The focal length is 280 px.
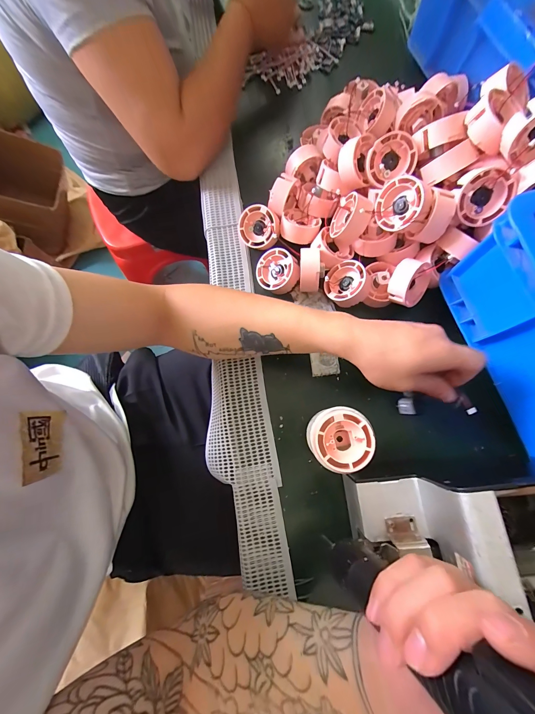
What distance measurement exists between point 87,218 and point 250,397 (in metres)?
1.261

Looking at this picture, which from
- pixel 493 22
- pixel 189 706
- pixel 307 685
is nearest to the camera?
pixel 307 685

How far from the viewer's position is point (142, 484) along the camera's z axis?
0.416m

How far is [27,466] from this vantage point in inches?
9.18

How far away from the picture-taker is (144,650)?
0.263m

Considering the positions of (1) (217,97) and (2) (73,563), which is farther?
(1) (217,97)

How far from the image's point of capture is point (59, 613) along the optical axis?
9.29 inches

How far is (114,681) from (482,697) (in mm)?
278

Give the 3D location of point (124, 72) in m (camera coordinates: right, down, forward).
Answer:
(-0.183, -0.364, 0.356)

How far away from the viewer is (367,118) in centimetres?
40.1

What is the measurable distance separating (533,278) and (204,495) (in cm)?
46.8

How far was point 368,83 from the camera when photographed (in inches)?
17.10

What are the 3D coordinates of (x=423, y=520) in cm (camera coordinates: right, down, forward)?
(13.6, 14.2, 24.3)

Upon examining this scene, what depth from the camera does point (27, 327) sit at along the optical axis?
0.216m

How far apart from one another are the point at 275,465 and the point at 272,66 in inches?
26.62

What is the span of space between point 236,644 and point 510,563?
0.741ft

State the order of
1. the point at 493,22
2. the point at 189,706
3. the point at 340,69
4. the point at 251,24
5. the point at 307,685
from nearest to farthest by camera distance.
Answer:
the point at 307,685
the point at 189,706
the point at 493,22
the point at 251,24
the point at 340,69

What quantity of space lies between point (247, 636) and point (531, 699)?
216mm

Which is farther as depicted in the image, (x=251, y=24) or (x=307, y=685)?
(x=251, y=24)

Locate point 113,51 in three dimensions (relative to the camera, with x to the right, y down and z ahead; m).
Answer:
(-0.185, -0.367, 0.335)

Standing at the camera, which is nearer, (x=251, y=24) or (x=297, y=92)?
(x=251, y=24)

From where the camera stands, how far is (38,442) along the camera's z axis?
0.249 m

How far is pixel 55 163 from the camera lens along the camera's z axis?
1.058 meters
